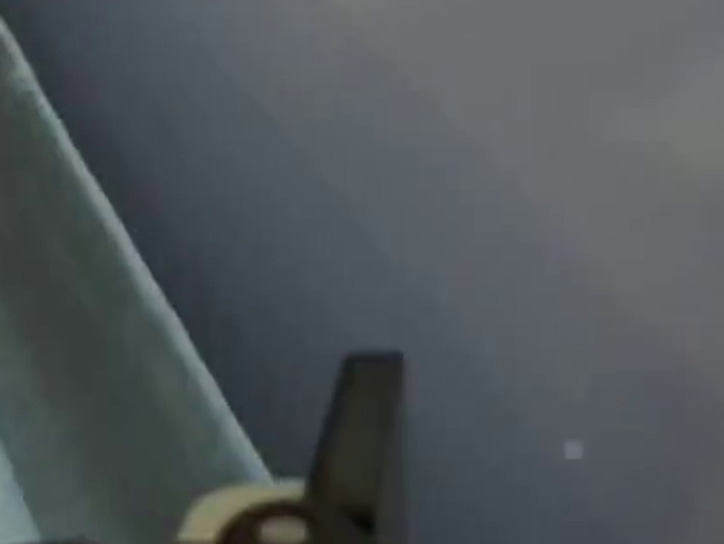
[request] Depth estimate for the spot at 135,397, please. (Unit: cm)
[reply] 34.4 cm from the camera.
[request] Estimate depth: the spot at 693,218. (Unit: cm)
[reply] That's 28.4 cm.
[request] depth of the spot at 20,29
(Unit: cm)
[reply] It's about 53.6 cm away.
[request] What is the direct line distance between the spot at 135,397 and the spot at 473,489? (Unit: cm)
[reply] It comes to 9.1 cm.
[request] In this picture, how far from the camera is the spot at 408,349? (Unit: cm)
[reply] That's 34.4 cm.
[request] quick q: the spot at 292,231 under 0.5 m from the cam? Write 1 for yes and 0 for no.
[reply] 1
